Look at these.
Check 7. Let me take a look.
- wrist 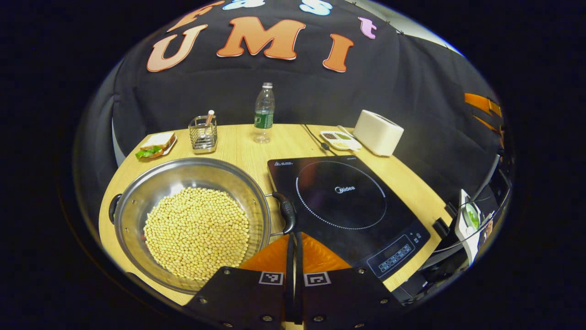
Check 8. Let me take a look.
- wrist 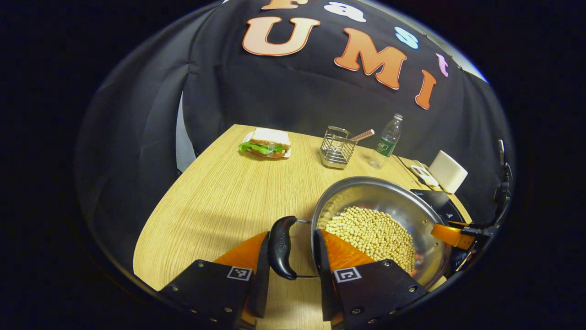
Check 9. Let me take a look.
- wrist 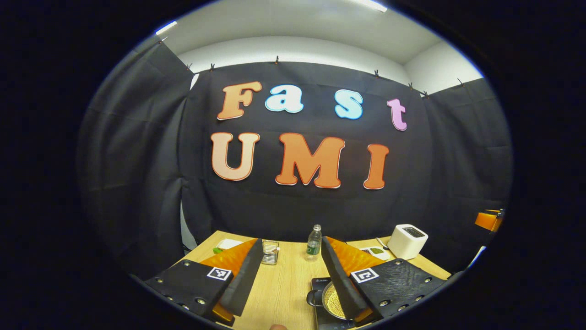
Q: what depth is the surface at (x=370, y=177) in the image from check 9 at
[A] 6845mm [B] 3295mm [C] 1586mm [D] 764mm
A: D
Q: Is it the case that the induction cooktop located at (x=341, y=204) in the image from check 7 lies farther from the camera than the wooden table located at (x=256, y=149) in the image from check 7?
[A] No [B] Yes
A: A
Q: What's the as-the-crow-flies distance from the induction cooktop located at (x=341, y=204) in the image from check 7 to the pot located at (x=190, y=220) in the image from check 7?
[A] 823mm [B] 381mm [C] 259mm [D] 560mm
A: C
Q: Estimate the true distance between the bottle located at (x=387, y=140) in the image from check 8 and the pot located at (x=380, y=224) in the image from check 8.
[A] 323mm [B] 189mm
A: A
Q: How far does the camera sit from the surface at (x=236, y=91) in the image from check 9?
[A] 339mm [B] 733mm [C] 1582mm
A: B
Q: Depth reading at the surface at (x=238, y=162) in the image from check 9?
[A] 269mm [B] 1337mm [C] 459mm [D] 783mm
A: D
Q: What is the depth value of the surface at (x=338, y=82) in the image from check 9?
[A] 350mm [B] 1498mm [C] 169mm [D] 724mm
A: D
